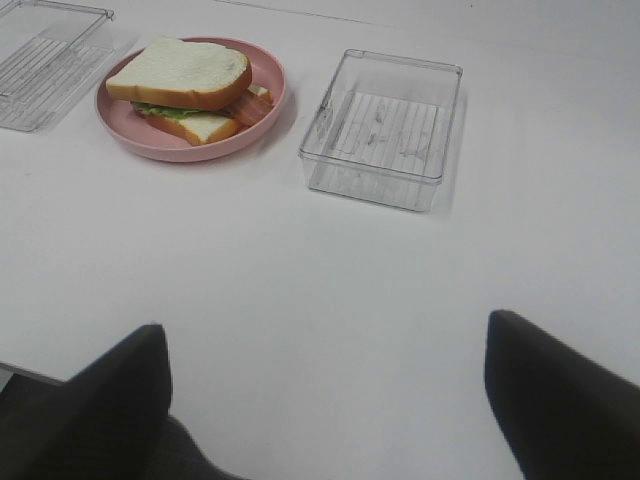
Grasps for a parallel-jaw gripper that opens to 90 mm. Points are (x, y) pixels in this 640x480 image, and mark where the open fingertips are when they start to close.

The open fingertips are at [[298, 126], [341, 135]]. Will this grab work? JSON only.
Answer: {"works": true}

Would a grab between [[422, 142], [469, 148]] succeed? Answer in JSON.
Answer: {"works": true}

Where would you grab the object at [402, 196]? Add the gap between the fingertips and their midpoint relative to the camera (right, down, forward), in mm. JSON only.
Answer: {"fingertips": [[306, 114], [349, 112]], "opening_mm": 47, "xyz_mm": [9, -116, 537]}

